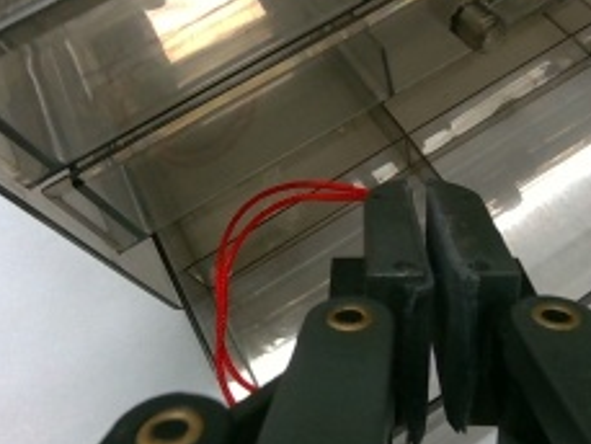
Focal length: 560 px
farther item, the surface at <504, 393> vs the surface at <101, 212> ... the surface at <101, 212>
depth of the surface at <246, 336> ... 16.7 centimetres
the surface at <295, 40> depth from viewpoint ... 11.8 centimetres
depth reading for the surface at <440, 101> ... 18.1 centimetres
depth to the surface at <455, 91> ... 18.1 centimetres
